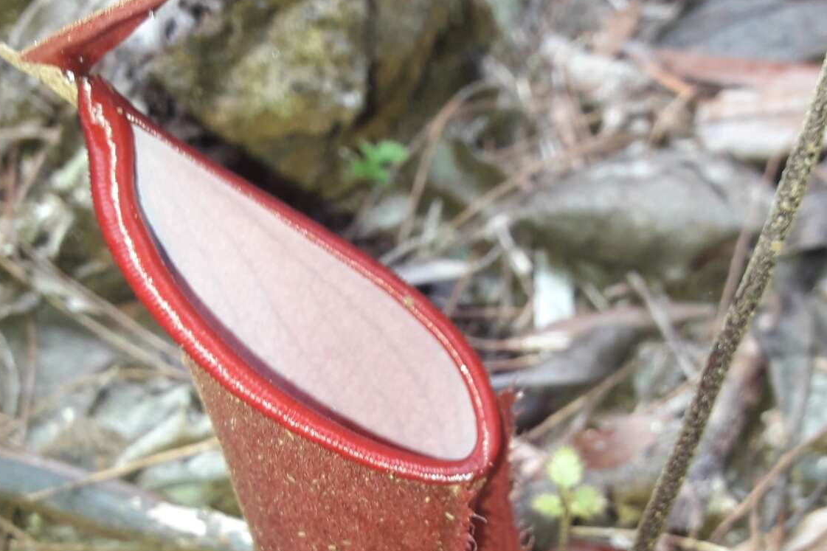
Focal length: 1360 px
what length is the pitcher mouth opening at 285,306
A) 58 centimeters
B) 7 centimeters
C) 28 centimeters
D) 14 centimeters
B
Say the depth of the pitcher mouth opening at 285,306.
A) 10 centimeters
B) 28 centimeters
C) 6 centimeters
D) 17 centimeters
D
